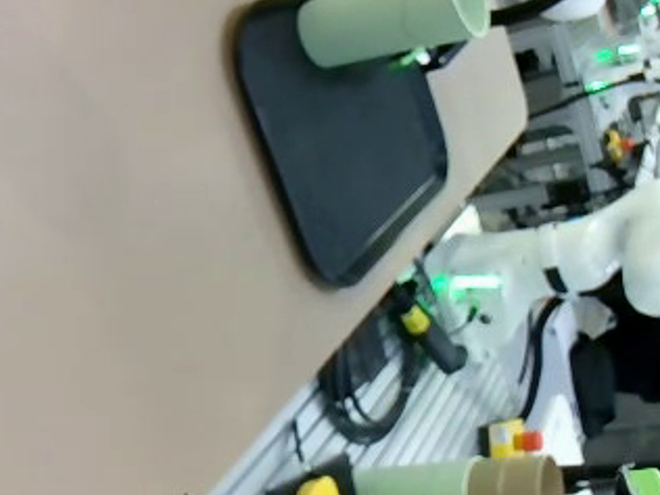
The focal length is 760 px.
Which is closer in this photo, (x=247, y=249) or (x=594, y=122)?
(x=247, y=249)

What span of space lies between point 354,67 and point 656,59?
2.246 meters

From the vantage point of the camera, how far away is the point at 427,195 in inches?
33.31

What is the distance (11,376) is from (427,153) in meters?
0.588

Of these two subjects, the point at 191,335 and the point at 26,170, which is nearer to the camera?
the point at 26,170

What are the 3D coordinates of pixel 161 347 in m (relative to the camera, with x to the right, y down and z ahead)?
(-0.112, 0.066, 0.494)

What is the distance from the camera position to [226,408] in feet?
1.762

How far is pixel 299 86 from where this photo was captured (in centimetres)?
67.1

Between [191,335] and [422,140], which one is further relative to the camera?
[422,140]

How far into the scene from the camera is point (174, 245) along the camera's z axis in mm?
518

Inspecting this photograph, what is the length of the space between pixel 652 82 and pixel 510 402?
5.547 feet

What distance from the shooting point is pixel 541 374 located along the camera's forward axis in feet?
4.671

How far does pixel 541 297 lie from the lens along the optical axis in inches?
47.75

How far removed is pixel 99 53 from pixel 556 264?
0.815 metres

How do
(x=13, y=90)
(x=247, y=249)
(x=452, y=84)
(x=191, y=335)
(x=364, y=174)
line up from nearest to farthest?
(x=13, y=90) < (x=191, y=335) < (x=247, y=249) < (x=364, y=174) < (x=452, y=84)

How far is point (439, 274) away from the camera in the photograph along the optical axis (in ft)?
3.842

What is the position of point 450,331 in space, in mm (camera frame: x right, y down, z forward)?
(180, 126, 1133)

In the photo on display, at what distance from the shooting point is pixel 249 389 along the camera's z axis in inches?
22.13

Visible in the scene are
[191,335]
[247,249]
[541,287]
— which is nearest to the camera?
[191,335]

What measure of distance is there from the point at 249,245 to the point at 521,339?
3.234 feet

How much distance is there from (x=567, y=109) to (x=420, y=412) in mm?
1659

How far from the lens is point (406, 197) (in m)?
0.814

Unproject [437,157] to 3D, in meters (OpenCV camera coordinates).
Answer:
(0.126, -0.106, 0.886)
